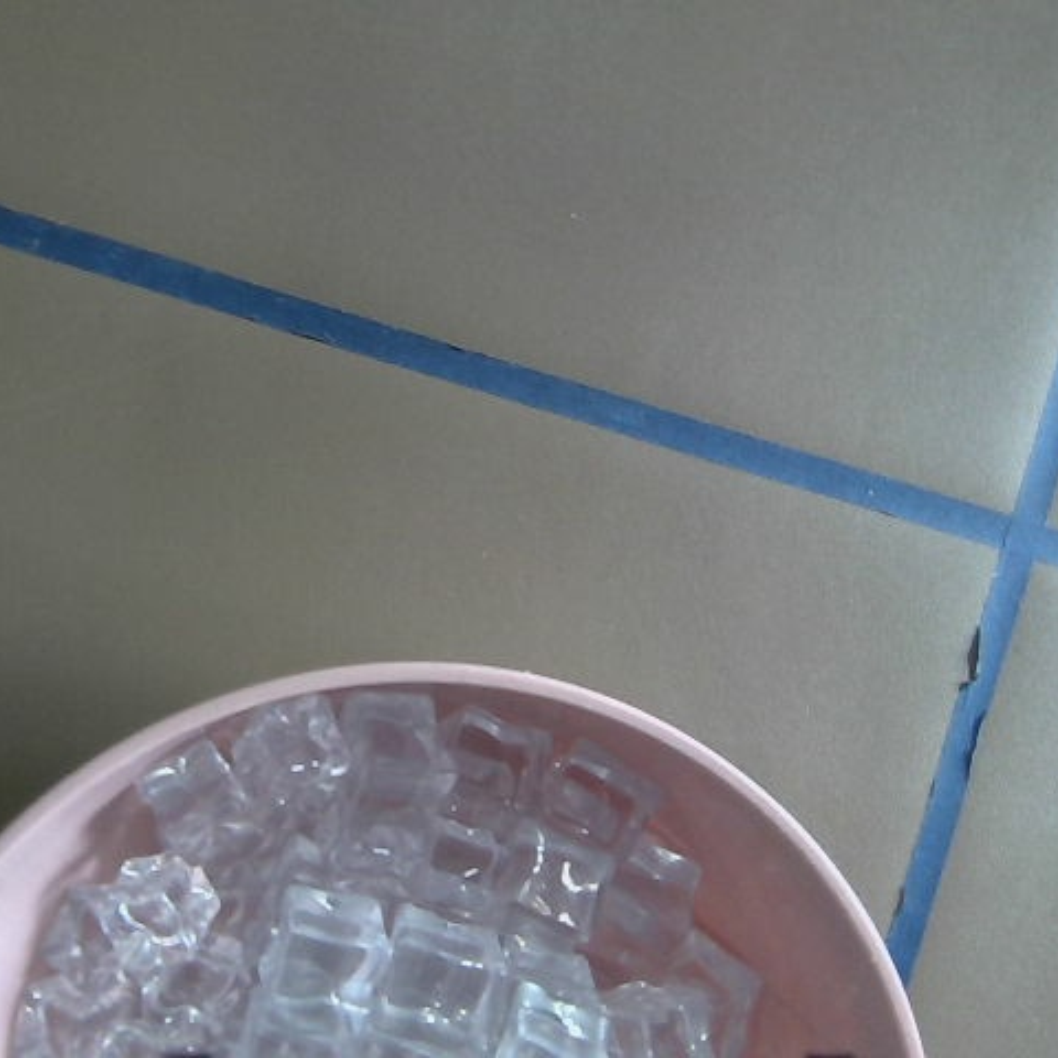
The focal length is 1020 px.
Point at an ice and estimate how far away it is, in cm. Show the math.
Pixel: (600, 803)
Edge pixels: (551, 767), (638, 830)
Size in the image = sqrt((638 - 551)^2 + (830 - 767)^2) = 107 px
True size ≈ 2.5 cm
Depth = focal length * true size / size in the image = 1020 * 2.5 / 107 = 23.8 cm
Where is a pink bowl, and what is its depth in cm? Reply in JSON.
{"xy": [772, 898], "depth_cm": 21.9}
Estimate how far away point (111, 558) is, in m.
0.27
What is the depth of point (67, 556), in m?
0.27
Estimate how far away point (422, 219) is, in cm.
27.8
